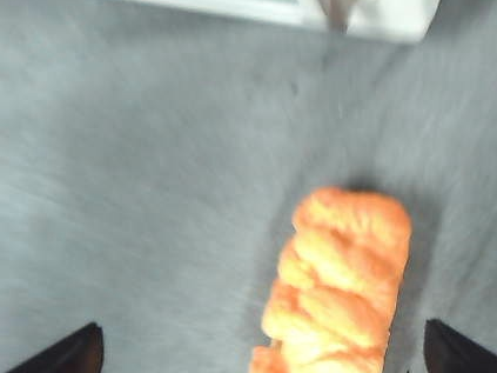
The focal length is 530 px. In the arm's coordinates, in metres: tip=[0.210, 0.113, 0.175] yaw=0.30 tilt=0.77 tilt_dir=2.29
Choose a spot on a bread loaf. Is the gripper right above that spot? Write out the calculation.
Bread loaf: pixel (333, 305)
Where the gripper would land: (358, 360)
Gap right in the picture ≈ -0.009 m
Gap up in the picture ≈ 0.023 m
Picture right, in the arm's axes = (cos(yaw), sin(yaw)) = (cos(0.30), sin(0.30)) = (0.955, 0.296)
Picture up, in the arm's axes = (-sin(yaw), cos(yaw)) = (-0.296, 0.955)
Move = gap right × picture right + gap up × picture up = -0.009 × (0.955, 0.296) + 0.023 × (-0.296, 0.955) = (-0.015, 0.019) m
Target = tip + move = (0.210, 0.113) + (-0.015, 0.019) = (0.195, 0.132) m
Length of the move = √((-0.015)² + 0.019²) = 0.024 m
Lined up (within 0.02 m)? 0.024 ≥ 0.02, so no
